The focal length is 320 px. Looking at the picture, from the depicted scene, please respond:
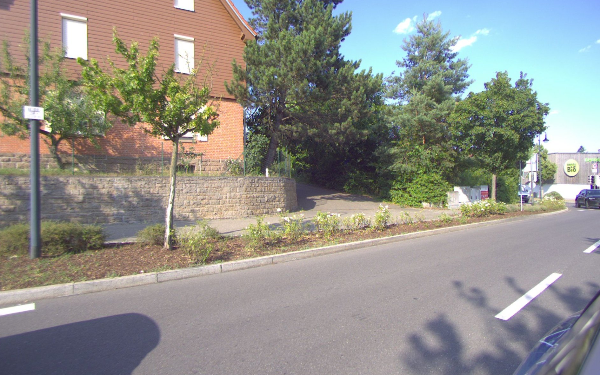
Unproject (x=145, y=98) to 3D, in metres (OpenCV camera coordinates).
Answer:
(-2.65, -1.46, 5.36)

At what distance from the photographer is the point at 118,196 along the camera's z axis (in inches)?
434

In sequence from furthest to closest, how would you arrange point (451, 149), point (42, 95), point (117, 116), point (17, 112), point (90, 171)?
point (451, 149) > point (90, 171) > point (42, 95) > point (17, 112) > point (117, 116)

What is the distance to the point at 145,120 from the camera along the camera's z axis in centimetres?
581

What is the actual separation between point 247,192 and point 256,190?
1.58 ft

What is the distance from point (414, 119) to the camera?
17055 mm

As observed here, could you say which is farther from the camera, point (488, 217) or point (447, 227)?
point (488, 217)

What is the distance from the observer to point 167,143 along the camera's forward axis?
14.5 metres

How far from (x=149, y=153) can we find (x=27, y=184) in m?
4.85

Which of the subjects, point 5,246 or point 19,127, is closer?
point 5,246

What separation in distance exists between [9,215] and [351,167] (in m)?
21.3

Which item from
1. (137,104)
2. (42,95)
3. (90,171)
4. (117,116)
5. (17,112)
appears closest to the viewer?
(137,104)

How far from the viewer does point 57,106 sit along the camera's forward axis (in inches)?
428

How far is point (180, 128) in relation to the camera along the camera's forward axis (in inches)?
241

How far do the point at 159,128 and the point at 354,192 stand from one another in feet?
67.6

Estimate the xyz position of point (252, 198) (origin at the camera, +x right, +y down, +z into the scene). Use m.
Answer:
(-2.00, 0.43, 13.30)

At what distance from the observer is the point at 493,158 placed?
1603 cm

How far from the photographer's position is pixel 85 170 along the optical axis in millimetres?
13041

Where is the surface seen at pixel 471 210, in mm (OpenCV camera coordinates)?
(7193, 944, 13304)

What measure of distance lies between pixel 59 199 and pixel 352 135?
12.9 meters

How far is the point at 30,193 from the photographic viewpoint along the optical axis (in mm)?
9937

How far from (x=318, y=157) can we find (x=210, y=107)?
2535 cm

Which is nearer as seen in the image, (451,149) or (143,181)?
(143,181)
